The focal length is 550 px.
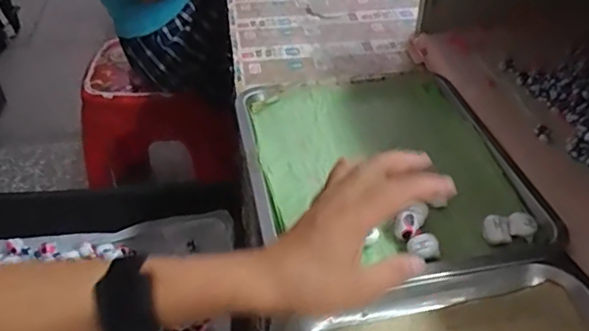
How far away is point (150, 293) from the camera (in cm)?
34.9

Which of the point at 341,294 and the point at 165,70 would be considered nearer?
the point at 341,294

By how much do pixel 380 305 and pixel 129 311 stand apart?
0.621 ft

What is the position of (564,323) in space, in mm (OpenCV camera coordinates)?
(206, 120, 421)

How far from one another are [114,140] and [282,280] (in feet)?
3.27

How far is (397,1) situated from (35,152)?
1302 mm

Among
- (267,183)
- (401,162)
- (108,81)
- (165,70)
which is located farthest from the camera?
(108,81)

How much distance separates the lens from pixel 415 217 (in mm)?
480

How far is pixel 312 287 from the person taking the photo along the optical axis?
35.8 centimetres

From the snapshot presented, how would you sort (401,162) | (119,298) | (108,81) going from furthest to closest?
(108,81)
(401,162)
(119,298)

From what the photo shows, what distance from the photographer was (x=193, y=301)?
350 millimetres

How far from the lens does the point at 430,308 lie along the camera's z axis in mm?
434

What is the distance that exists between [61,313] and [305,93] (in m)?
0.39

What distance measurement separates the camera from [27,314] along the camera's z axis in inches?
13.27

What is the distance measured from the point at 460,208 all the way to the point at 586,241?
10.8 cm

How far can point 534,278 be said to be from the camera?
439 mm

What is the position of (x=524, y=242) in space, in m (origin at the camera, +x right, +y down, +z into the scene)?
(0.200, 0.067, 0.479)

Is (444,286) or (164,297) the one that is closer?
(164,297)

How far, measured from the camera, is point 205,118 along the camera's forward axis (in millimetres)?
1333

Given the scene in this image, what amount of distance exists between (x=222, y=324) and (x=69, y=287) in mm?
358

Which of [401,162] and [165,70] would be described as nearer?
[401,162]

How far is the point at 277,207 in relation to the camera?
517 millimetres

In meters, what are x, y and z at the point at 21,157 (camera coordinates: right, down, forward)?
(-0.848, -0.026, 1.717)
